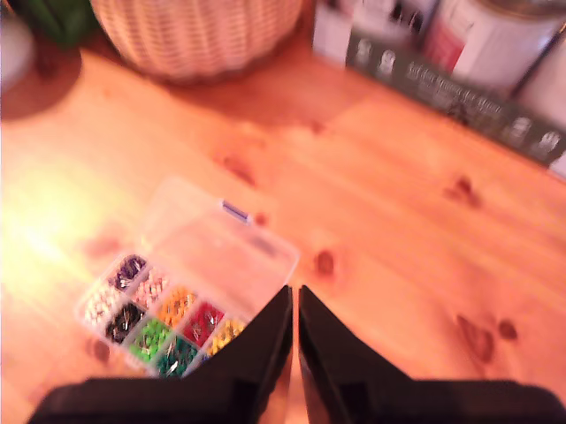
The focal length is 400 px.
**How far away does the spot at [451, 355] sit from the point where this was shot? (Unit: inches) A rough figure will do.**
12

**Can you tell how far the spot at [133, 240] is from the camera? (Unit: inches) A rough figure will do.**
13

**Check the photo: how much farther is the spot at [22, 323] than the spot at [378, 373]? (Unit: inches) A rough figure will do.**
9

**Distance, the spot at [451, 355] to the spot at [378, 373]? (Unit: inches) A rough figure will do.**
10

